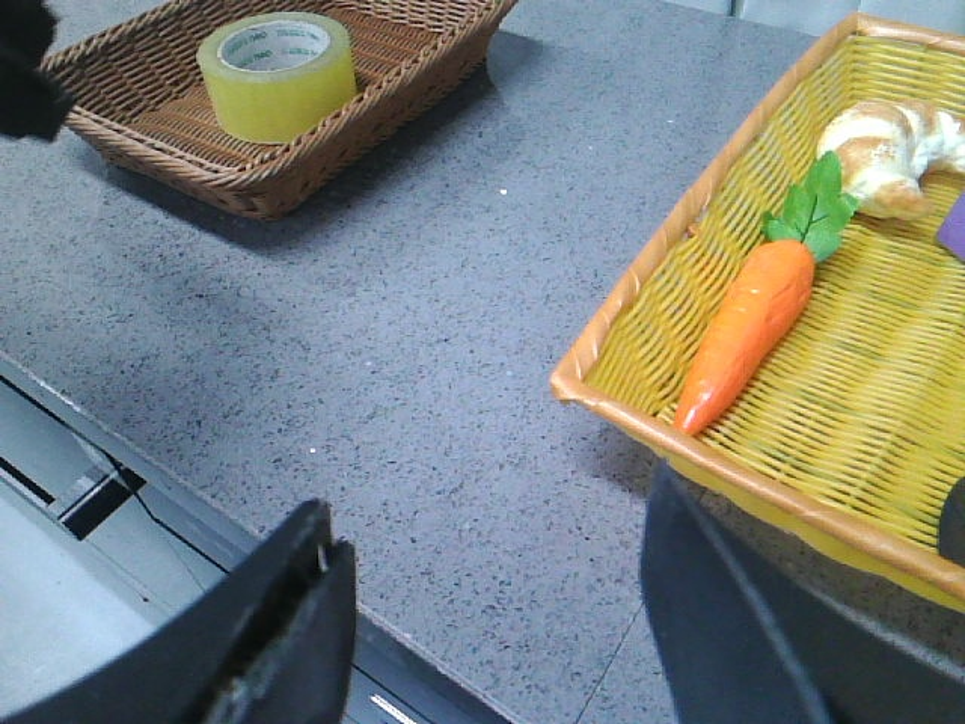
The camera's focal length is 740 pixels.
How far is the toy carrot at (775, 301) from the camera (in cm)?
38.0
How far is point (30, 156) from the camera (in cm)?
57.9
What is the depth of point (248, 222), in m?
0.513
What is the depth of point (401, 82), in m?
0.510
